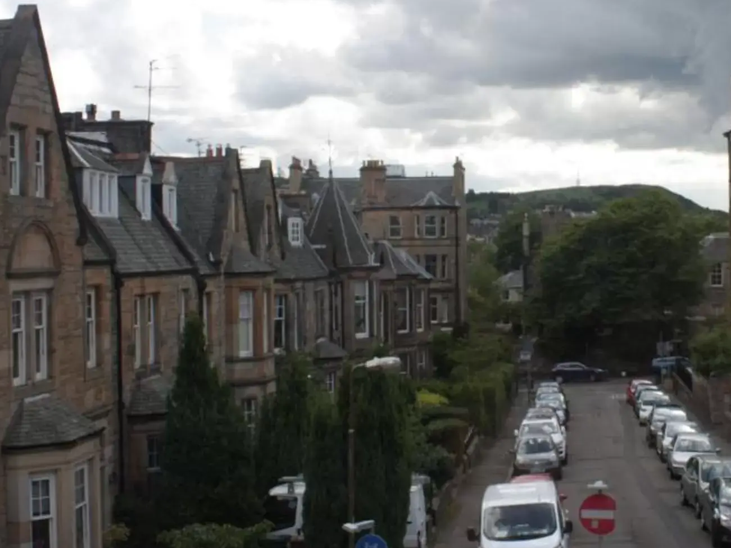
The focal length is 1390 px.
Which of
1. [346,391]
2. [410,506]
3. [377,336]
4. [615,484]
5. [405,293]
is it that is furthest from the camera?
[405,293]

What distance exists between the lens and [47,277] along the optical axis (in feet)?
86.0

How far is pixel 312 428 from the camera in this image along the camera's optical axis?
26144 mm

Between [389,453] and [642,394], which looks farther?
[642,394]

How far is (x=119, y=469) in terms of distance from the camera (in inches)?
1286

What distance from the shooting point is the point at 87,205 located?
33251mm

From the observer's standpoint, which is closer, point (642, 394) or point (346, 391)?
point (346, 391)

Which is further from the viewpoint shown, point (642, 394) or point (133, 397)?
point (642, 394)

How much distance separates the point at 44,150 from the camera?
26.5m

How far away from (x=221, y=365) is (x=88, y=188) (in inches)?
298

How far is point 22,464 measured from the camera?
24318mm

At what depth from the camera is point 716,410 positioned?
62936 mm

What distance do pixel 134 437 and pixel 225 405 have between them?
287 centimetres

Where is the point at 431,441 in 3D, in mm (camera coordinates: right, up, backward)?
(2173, -5467, -45791)

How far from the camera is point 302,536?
30196 millimetres

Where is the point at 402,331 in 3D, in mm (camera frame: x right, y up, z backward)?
(1902, -2941, -71563)

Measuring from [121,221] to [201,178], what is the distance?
16.7ft

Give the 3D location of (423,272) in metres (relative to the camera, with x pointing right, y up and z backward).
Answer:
(3.22, 0.11, -76.30)

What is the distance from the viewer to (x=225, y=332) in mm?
39306

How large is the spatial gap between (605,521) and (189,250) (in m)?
18.8

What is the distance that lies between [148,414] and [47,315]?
7.06 meters

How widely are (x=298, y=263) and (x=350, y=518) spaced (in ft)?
81.2

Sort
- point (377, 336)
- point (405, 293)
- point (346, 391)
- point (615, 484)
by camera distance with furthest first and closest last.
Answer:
1. point (405, 293)
2. point (377, 336)
3. point (615, 484)
4. point (346, 391)
